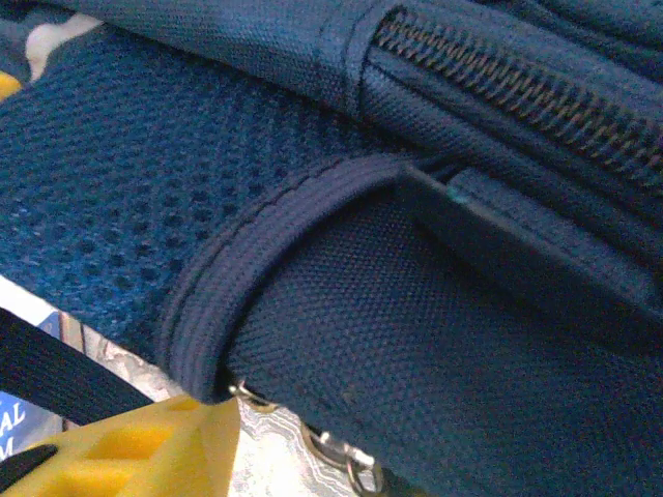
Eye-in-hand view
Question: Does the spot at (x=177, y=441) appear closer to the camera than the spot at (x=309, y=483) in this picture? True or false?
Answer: true

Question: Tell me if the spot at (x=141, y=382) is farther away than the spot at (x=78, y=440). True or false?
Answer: true

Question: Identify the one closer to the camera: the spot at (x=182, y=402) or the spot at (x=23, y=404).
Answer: the spot at (x=182, y=402)

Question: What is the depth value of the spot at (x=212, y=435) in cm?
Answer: approx. 7.6 centimeters

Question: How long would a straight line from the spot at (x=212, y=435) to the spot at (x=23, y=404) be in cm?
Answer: approx. 25.0 centimeters

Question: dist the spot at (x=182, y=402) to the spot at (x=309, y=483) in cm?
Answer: approx. 12.6 centimeters

